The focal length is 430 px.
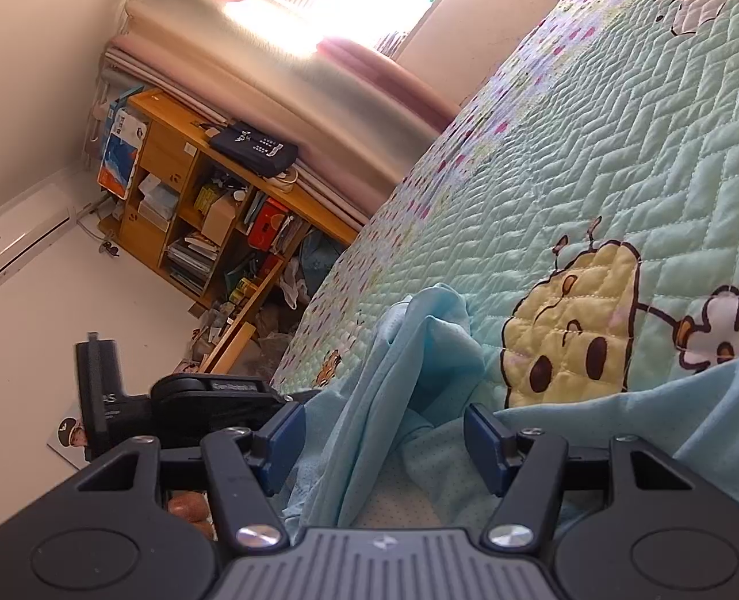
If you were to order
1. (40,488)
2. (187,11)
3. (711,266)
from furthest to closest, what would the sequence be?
1. (187,11)
2. (40,488)
3. (711,266)

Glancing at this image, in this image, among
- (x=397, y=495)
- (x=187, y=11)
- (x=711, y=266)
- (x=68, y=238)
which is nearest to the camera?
(x=711, y=266)

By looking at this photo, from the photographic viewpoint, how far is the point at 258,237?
6.965ft

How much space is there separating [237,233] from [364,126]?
2.849 ft

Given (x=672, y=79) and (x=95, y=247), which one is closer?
(x=672, y=79)

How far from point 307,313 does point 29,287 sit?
184.9 cm

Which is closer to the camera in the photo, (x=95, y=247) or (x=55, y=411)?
(x=55, y=411)

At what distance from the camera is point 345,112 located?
6.454 feet

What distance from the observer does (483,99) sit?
0.880m

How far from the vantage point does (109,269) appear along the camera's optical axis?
225.9 cm

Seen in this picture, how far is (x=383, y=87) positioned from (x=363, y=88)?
9.7cm

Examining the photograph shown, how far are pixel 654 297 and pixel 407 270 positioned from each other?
14.71 inches

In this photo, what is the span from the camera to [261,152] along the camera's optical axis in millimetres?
1980

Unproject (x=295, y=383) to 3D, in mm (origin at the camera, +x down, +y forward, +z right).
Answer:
(140, 711, -125)

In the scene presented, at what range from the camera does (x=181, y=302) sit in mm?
2438

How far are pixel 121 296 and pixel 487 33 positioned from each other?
7.857ft

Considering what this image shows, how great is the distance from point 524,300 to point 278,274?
210.0 centimetres

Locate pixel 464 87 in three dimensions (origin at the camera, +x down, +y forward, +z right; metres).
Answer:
(-1.022, 1.847, 0.443)

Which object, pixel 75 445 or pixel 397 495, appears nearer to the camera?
pixel 397 495

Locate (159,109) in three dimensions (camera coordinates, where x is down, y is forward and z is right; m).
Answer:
(-1.003, 1.913, -1.116)

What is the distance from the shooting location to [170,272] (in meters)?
2.428

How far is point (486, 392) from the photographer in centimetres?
17.0

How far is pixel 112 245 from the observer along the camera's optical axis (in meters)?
2.342
